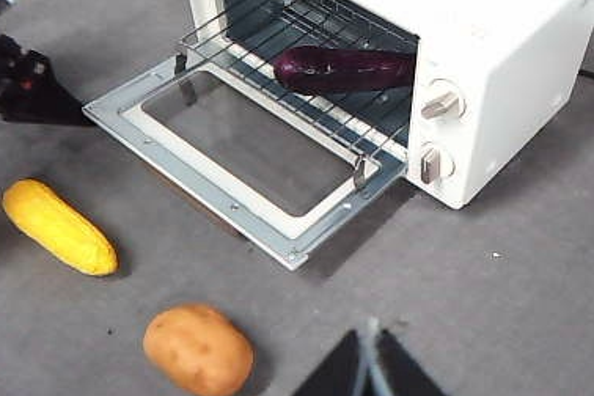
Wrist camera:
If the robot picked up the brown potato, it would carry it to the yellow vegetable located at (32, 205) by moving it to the left in the frame.
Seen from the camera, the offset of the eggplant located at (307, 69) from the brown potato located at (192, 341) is 0.08 meters to the right, 0.23 meters up and 0.09 meters forward.
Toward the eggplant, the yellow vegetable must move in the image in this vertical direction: up.
